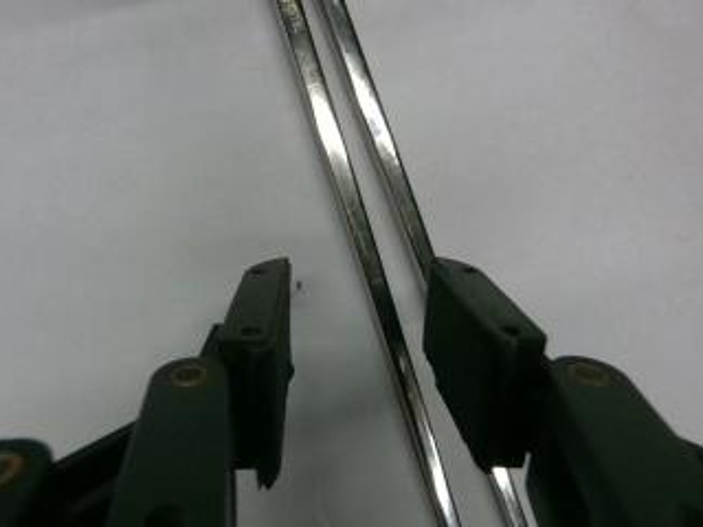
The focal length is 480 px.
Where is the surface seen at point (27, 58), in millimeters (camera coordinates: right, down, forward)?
(-81, -51, 113)

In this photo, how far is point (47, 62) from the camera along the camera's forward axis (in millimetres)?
114

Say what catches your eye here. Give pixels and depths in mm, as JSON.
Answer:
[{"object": "white worktop", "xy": [53, 165], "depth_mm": 113}]

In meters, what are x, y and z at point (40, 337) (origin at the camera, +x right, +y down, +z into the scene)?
(-0.075, 0.018, 0.110)

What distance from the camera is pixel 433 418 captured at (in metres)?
0.124

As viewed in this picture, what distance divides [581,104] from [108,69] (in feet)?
0.415

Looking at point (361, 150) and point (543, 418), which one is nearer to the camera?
point (543, 418)

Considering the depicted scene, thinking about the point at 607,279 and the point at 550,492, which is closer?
the point at 550,492

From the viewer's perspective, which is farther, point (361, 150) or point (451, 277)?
point (361, 150)

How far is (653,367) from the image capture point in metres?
0.135

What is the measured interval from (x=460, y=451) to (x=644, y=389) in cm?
5.4

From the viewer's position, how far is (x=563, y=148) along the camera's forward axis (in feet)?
0.441

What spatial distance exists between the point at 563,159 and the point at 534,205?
16 millimetres

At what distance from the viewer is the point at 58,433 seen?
0.109 metres

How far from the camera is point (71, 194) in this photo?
0.113m

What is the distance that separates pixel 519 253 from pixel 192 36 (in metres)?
0.103

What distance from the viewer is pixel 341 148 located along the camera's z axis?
12.4 cm

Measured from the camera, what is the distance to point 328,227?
12.2cm
